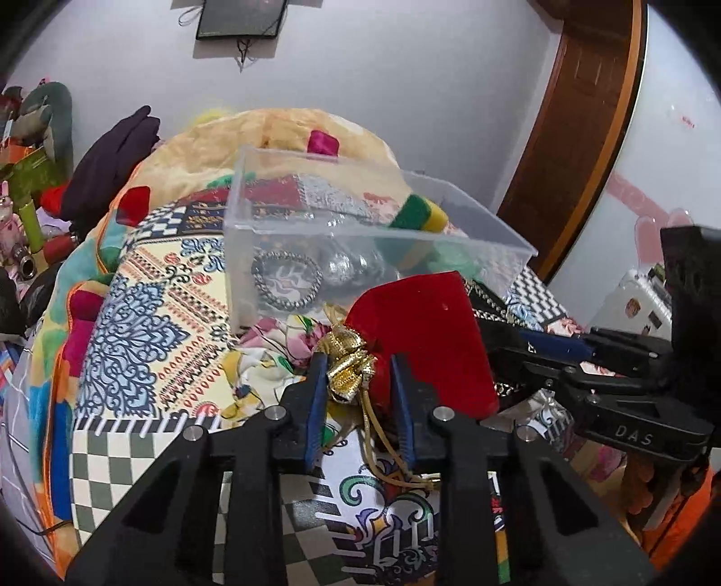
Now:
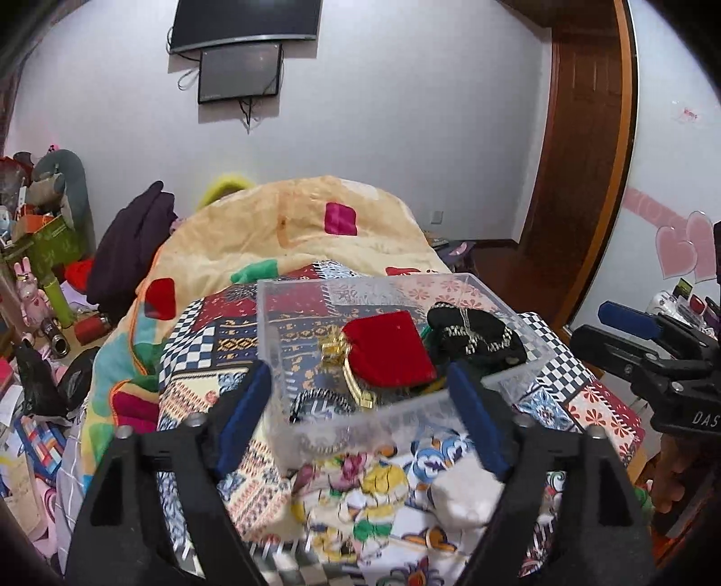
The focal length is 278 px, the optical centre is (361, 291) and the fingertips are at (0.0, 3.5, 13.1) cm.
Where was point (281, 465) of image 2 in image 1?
[234, 322]
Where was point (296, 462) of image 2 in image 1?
[251, 317]
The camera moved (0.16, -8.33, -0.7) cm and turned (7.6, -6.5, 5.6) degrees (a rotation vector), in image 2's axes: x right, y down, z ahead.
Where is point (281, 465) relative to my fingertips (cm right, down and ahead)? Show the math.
Match in image 1: (234, 322)
Lens distortion: too large to triangulate
Depth ~ 16.1 cm
Right of the camera ~ -5.6 cm
Down from the camera ~ 12.3 cm
From the fingertips = (right, down, depth) - fingertips = (-5.6, 12.3, 16.1) - (0.0, 3.5, 13.1) = (-5.6, 8.8, 3.0) cm
Between the fingers? no
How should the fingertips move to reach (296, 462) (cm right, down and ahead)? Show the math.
Match in image 1: (251, 317)
Lens distortion: too large to triangulate
Depth ~ 16.4 cm
Right of the camera ~ -4.6 cm
Down from the camera ~ 12.0 cm
From the fingertips = (right, down, depth) - fingertips = (-4.6, 12.0, 16.4) - (0.0, 3.5, 13.1) = (-4.6, 8.5, 3.3) cm
Between the fingers? no
